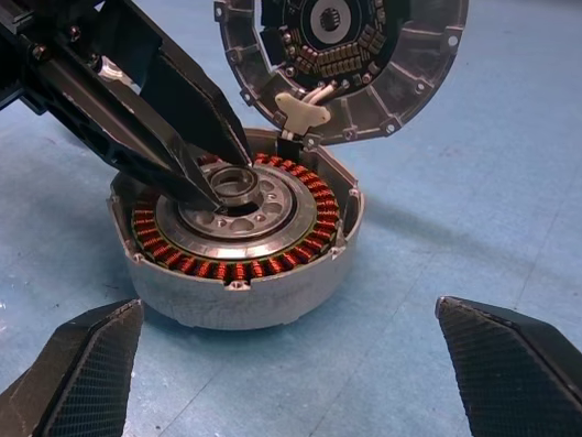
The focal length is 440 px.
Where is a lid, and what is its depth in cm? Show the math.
Location: (336, 70)
Opposite edges: (234, 73), (447, 73)
Apparent size = 447 - 234 = 213 px
Physical size ≈ 8.5 cm
Distance = focal length · physical size / apparent size = 440 · 8.5 / 213 = 17.6 cm
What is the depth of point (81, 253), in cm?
19.1
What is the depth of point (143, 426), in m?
0.138
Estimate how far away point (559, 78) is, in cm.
29.9
